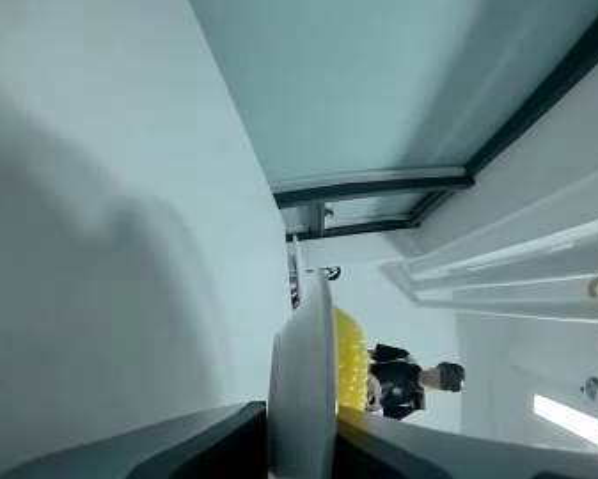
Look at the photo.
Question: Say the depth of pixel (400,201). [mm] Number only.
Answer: 1740

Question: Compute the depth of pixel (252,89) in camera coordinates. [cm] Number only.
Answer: 70.5

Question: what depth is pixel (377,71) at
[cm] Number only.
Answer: 68.2

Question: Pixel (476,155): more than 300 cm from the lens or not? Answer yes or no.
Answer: no

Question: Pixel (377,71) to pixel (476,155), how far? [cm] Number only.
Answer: 77.9

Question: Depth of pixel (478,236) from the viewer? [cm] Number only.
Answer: 156.4

